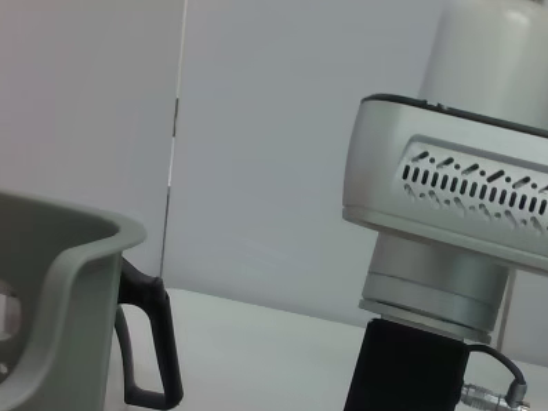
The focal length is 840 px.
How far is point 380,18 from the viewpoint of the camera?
0.860 meters

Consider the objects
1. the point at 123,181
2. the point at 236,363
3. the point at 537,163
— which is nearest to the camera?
the point at 537,163

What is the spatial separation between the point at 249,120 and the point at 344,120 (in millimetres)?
104

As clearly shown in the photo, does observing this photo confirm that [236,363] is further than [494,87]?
Yes

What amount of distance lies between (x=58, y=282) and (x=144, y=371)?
1.418ft

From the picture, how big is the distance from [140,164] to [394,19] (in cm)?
29.6

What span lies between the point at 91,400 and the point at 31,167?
16.43 inches

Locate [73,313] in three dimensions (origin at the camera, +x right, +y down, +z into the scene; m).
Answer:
(-0.063, 0.034, 0.268)

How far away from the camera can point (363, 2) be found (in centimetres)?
86.3

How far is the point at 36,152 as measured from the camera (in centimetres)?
69.3

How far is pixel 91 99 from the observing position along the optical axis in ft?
2.509

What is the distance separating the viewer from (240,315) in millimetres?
877

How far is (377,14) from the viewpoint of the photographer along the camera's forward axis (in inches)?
33.85

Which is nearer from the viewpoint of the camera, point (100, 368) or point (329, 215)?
point (100, 368)

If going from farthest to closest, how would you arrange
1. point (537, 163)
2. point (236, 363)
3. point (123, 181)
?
point (123, 181) → point (236, 363) → point (537, 163)

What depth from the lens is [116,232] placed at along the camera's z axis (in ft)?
1.055

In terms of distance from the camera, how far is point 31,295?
13.99 inches

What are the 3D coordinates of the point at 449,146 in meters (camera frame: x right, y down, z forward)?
(0.065, -0.022, 0.310)

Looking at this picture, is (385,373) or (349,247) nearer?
(385,373)

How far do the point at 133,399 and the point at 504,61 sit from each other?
14.13 inches

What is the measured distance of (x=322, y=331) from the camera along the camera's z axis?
33.50 inches

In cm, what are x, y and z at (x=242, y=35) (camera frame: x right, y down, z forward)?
(-3.3, -17.9, 90.2)

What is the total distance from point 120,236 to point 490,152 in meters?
0.136
